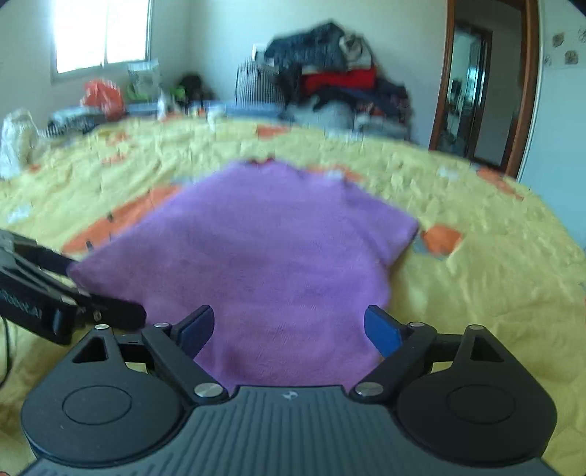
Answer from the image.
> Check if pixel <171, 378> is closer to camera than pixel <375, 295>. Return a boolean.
True
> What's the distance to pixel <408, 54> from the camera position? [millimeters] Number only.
1705
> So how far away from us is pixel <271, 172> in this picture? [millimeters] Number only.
340
